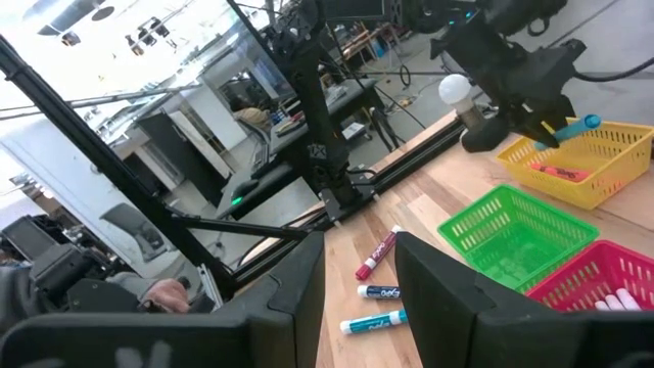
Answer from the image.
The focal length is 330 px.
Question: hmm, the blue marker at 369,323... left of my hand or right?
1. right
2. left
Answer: 1

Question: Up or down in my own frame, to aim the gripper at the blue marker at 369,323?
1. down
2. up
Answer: 1

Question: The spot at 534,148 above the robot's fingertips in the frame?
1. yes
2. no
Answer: 1

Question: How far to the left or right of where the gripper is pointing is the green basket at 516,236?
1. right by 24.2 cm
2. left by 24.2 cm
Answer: 1

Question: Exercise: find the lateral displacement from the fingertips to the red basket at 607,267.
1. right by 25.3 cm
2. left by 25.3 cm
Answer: 1

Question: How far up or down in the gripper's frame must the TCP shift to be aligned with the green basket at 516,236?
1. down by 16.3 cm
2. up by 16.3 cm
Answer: 1

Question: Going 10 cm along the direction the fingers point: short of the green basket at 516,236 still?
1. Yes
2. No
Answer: 1

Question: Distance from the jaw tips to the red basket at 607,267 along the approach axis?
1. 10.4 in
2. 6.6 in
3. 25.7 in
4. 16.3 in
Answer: 2

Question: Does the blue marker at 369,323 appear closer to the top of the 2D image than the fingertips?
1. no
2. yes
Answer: 1

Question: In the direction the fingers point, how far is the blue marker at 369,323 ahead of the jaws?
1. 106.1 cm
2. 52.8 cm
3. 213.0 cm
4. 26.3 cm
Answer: 4

